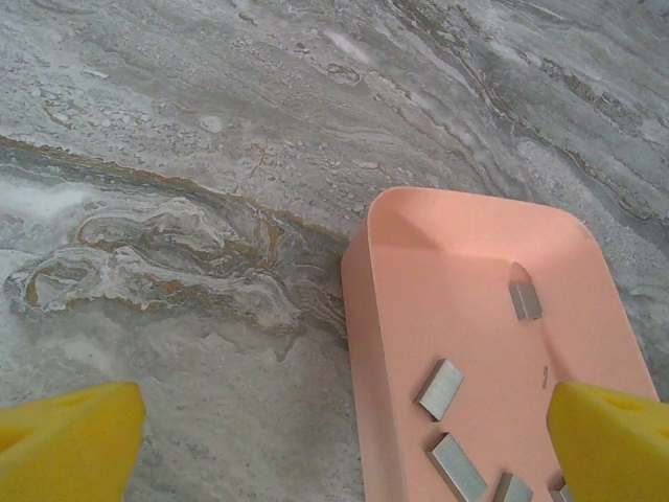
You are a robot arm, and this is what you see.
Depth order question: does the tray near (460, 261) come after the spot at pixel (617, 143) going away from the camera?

no

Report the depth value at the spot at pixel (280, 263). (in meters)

0.182 m

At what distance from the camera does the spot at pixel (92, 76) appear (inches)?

7.2 in

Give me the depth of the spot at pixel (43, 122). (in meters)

0.167 m

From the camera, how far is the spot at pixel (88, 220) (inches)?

6.2 in

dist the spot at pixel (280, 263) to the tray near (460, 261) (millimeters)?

98 mm

